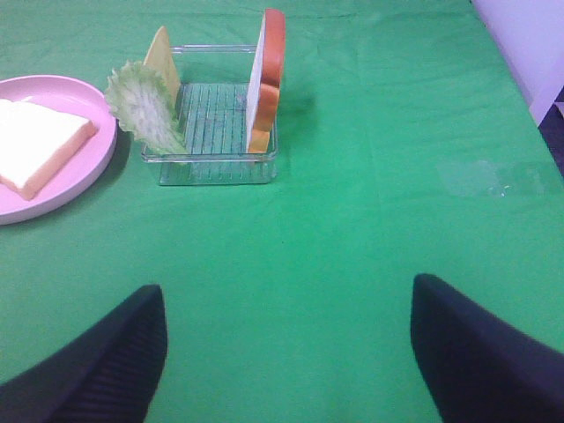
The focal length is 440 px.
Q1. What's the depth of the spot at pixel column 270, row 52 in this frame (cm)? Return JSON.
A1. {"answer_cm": 39.0}

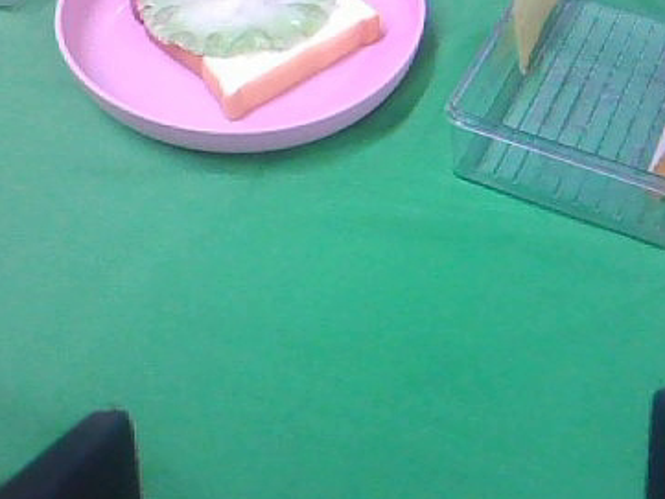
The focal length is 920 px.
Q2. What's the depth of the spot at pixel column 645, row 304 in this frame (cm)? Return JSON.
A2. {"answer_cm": 41.7}

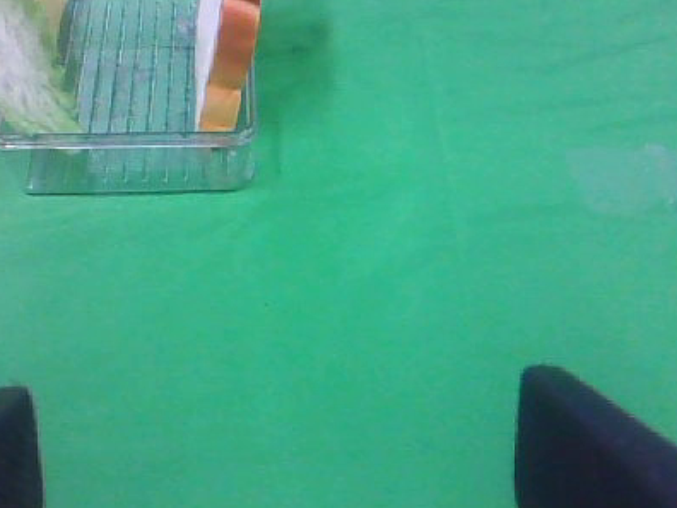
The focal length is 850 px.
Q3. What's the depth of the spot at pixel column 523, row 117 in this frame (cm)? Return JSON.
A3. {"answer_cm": 50.4}

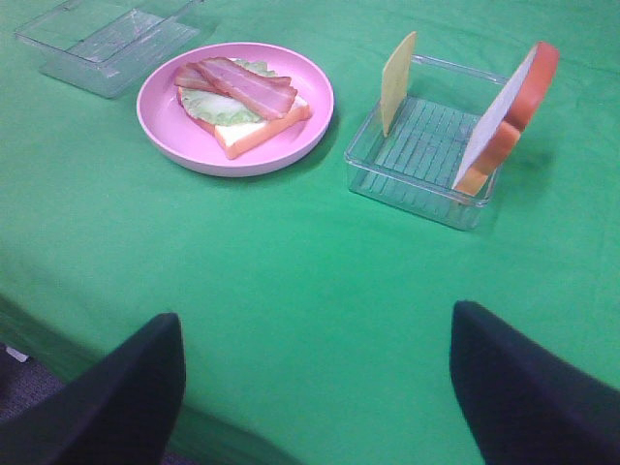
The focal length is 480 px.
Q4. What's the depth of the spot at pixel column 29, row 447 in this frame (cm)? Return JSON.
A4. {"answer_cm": 6.6}

